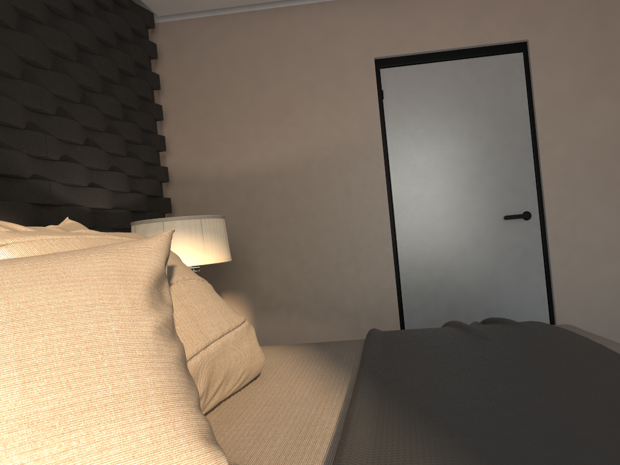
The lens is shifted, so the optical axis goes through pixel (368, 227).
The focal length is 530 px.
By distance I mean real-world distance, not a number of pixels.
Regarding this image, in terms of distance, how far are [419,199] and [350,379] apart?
238 centimetres

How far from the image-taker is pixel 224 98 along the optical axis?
3.57 m

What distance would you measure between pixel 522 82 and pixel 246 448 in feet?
10.4

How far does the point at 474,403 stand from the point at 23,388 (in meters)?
0.68

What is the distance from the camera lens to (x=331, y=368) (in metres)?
1.34

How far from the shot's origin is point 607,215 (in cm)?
339

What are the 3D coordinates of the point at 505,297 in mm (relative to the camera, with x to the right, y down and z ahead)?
(893, 460, 3483)

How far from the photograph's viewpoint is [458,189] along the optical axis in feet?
11.5

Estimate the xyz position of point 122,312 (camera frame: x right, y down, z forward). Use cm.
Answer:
(-33, 11, 72)

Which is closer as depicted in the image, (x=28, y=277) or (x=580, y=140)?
(x=28, y=277)

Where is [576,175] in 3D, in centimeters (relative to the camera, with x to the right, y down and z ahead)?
(133, -33, 340)

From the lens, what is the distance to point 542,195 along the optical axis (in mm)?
3456

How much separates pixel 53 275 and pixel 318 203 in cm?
281

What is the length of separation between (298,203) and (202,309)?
2471 mm

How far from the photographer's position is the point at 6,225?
124 cm

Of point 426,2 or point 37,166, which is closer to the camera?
point 37,166

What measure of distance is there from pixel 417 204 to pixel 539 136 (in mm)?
890

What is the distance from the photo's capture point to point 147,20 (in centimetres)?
336

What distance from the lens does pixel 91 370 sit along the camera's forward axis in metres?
0.64

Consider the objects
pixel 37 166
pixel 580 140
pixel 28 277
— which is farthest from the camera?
pixel 580 140

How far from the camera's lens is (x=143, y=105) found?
3.25 meters

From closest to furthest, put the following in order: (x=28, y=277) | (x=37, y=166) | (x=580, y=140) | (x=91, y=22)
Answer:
(x=28, y=277), (x=37, y=166), (x=91, y=22), (x=580, y=140)

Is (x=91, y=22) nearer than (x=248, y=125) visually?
Yes
